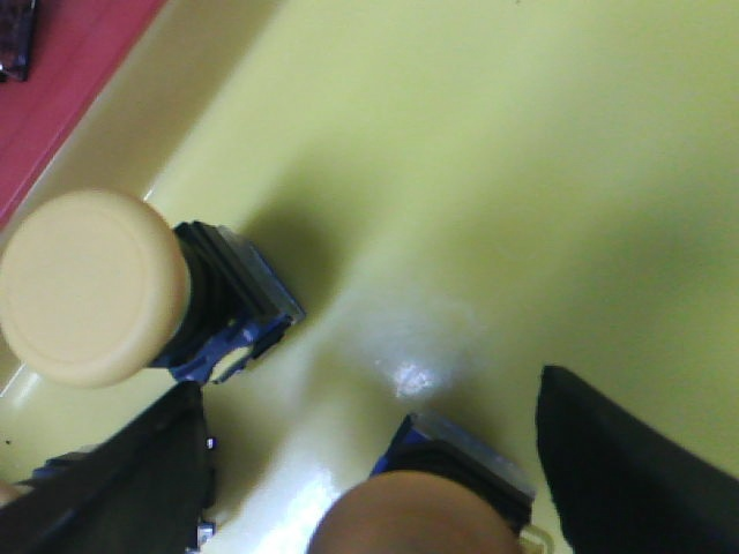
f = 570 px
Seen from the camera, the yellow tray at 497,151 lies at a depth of 17cm.
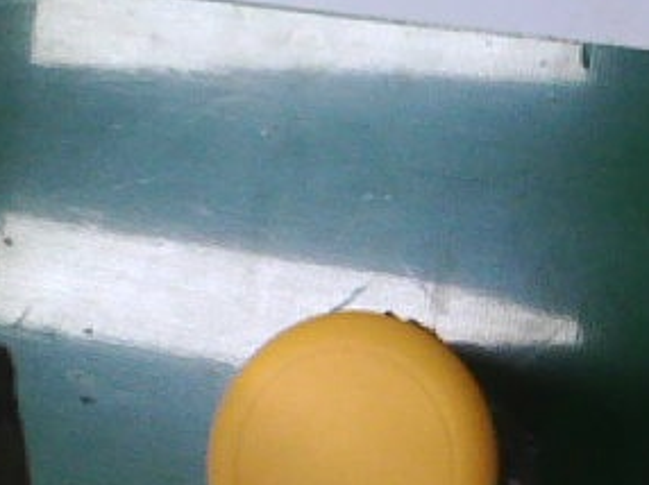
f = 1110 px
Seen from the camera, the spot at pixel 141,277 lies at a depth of 23cm.
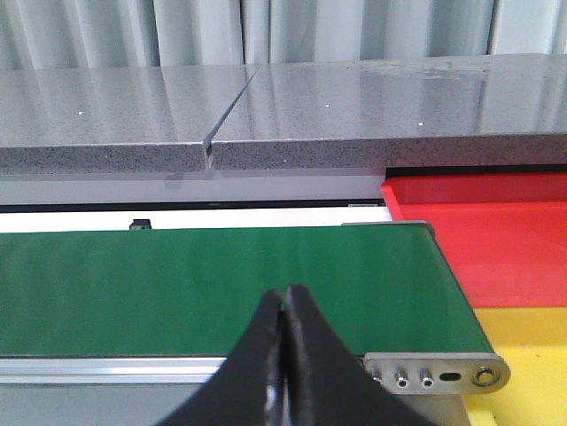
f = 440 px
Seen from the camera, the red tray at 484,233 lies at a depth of 49cm.
